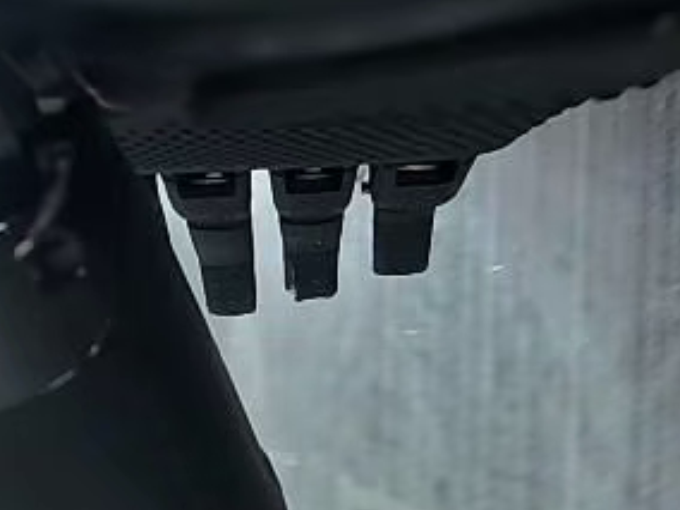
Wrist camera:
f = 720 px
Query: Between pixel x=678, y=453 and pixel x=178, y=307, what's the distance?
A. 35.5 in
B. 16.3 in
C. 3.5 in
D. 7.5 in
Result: A
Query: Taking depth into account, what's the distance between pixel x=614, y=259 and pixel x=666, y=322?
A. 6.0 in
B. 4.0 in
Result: B
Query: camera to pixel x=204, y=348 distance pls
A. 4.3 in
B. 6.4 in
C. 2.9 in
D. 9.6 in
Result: C
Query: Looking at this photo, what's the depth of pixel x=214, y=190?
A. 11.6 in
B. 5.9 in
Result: B
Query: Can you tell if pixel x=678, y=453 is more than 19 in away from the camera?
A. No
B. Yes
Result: B
